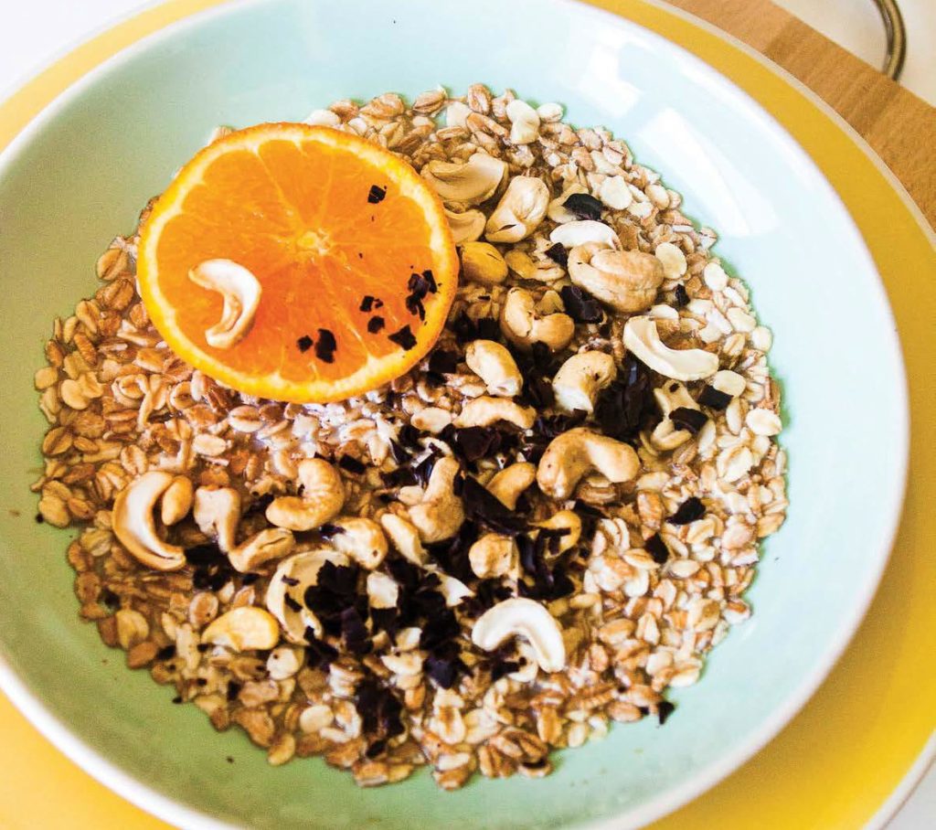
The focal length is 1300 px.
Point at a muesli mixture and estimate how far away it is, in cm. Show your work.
Position in the image: (439, 477)
Edge pixels: (96, 623), (765, 337)
Span in pixels = √((765 - 96)² + (623 - 337)²) = 728 px
Actual span ≈ 16.4 cm
Distance from the camera = focal length · actual span / span in pixels = 1300 · 16.4 / 728 = 29.3 cm
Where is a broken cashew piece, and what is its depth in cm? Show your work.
Position in the image: (616, 276)
Edge pixels: (569, 260), (657, 288)
Span in pixels = √((657 - 569)² + (288 - 260)²) = 92 px
Actual span ≈ 2.2 cm
Distance from the camera = focal length · actual span / span in pixels = 1300 · 2.2 / 92 = 31.1 cm
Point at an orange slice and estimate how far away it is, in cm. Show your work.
Position in the image: (303, 261)
Edge pixels: (143, 230), (452, 289)
Span in pixels = √((452 - 143)² + (289 - 230)²) = 315 px
Actual span ≈ 7.2 cm
Distance from the camera = focal length · actual span / span in pixels = 1300 · 7.2 / 315 = 29.7 cm
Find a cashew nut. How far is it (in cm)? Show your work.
Position in the image: (582, 461)
Edge pixels: (537, 470), (634, 452)
Span in pixels = √((634 - 537)² + (470 - 452)²) = 99 px
Actual span ≈ 2.2 cm
Distance from the camera = focal length · actual span / span in pixels = 1300 · 2.2 / 99 = 28.9 cm
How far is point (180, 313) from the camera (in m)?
0.292
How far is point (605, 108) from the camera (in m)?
0.330
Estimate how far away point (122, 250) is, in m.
0.321
